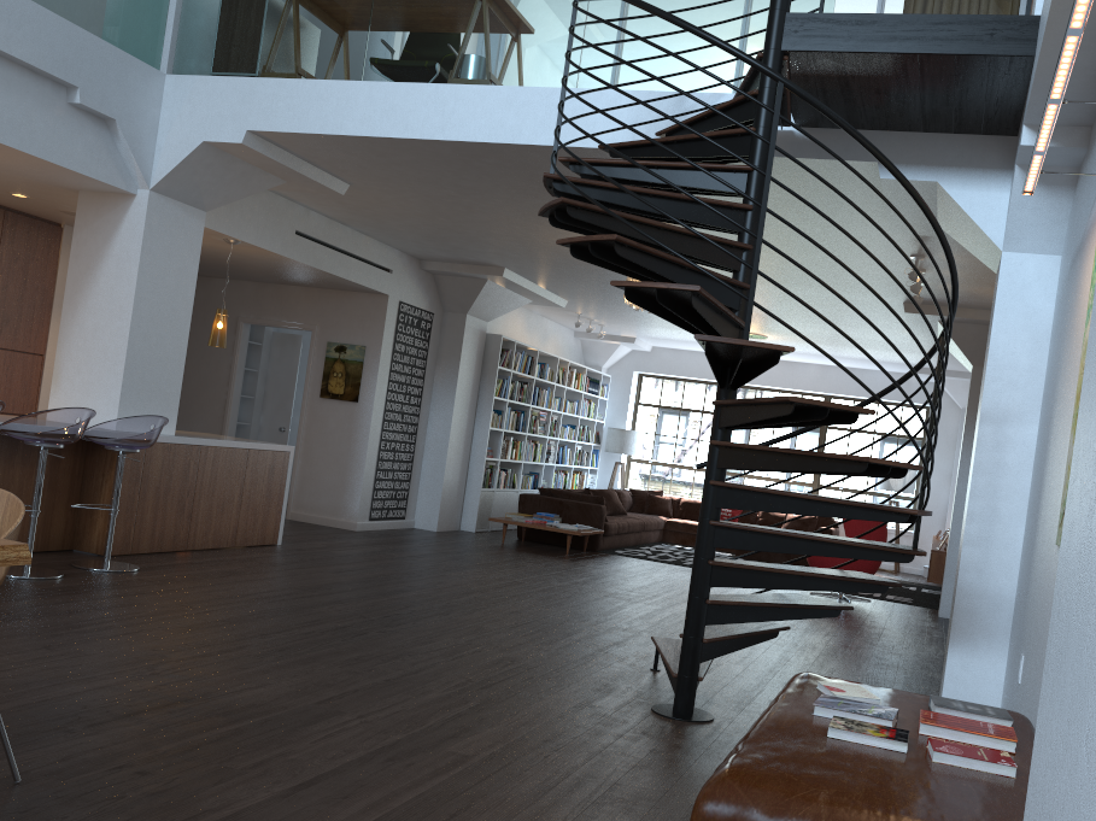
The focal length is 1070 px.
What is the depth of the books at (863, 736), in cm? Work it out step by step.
Opposite edges: (828, 725), (907, 742)
Real size ≈ 23.5 cm
Size in pixels = √((907 - 828)² + (742 - 725)²) = 81 px
Depth = focal length × real size / size in pixels = 1070 × 23.5 / 81 = 310.4 cm
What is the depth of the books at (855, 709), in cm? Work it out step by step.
Opposite edges: (814, 704), (896, 717)
Real size ≈ 26.4 cm
Size in pixels = √((896 - 814)² + (717 - 704)²) = 83 px
Depth = focal length × real size / size in pixels = 1070 × 26.4 / 83 = 340.3 cm
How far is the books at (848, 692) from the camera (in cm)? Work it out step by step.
Opposite edges: (816, 685), (881, 696)
Real size ≈ 22.9 cm
Size in pixels = √((881 - 816)² + (696 - 685)²) = 66 px
Depth = focal length × real size / size in pixels = 1070 × 22.9 / 66 = 371.3 cm
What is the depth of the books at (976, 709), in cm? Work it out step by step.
Opposite edges: (929, 703), (1012, 718)
Real size ≈ 28.6 cm
Size in pixels = √((1012 - 929)² + (718 - 703)²) = 84 px
Depth = focal length × real size / size in pixels = 1070 × 28.6 / 84 = 364.3 cm
